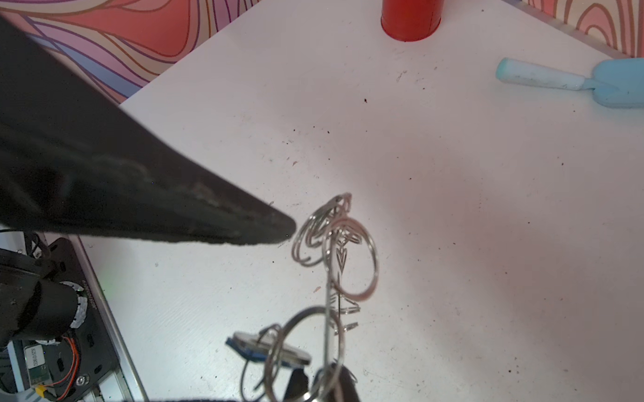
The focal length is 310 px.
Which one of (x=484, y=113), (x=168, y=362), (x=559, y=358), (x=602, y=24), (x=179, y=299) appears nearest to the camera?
(x=559, y=358)

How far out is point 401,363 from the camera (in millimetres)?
322

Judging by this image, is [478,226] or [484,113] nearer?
[478,226]

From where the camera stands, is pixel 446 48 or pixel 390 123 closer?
pixel 390 123

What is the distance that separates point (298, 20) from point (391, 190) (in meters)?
0.342

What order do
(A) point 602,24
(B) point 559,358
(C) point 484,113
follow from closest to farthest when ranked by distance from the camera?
1. (B) point 559,358
2. (C) point 484,113
3. (A) point 602,24

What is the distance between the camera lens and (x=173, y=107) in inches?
19.87

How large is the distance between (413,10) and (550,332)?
0.413 metres

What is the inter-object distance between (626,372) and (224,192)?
412 mm

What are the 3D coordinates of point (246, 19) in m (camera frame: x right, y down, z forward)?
(-0.138, -0.308, 0.567)

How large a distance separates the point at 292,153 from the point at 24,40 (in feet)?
1.299

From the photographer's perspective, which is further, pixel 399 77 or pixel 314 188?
pixel 399 77

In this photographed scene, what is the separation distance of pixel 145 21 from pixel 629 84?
0.703 metres

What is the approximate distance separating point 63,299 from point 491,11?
69.4cm

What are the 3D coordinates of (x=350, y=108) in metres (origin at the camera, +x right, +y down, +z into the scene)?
(0.040, -0.126, 0.458)

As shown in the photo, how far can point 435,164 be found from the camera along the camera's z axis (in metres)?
0.407

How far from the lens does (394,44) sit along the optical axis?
496mm

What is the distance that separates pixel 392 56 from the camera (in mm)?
487

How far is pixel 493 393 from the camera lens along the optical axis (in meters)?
0.303

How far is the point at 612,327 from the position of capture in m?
0.314

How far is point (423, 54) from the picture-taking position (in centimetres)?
48.1

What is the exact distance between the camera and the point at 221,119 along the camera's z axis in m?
0.482

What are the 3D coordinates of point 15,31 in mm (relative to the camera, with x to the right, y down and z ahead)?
(-46, -24, 46)
